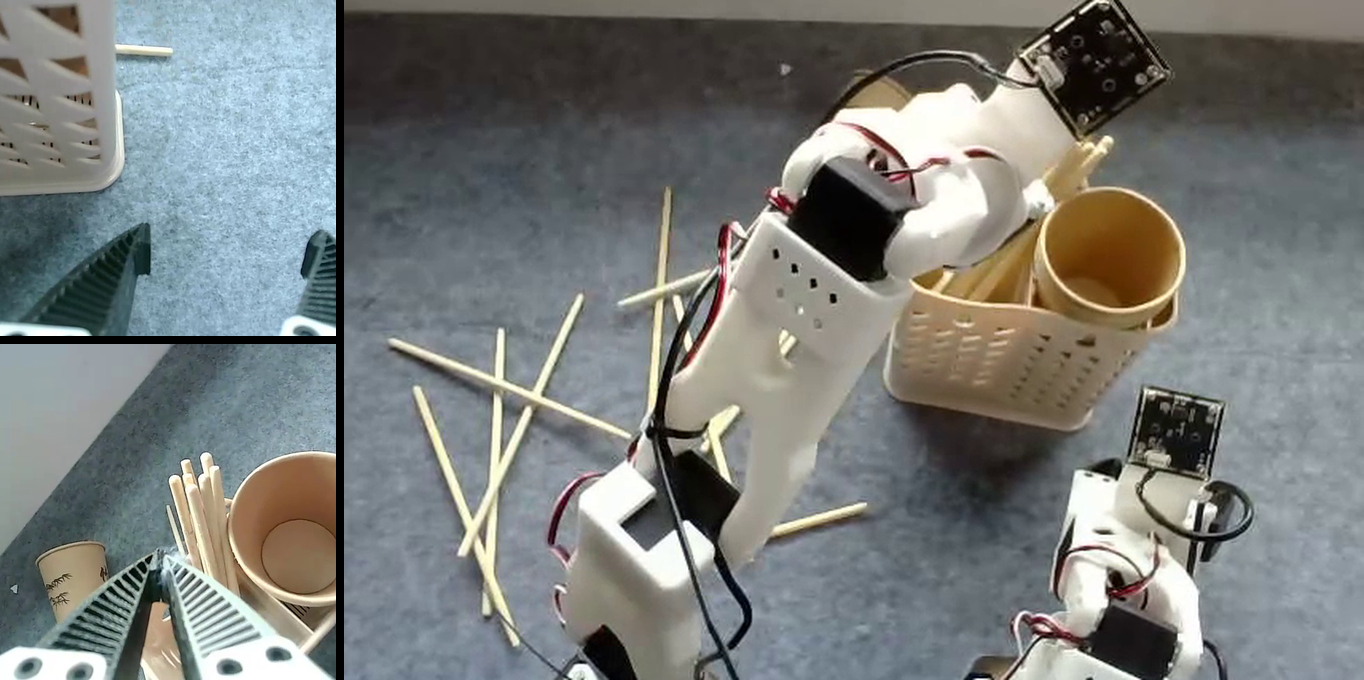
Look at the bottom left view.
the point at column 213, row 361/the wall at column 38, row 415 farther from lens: point at column 213, row 361
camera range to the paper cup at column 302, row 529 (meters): 0.224
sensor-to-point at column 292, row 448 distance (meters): 0.359
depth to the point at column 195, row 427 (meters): 0.417
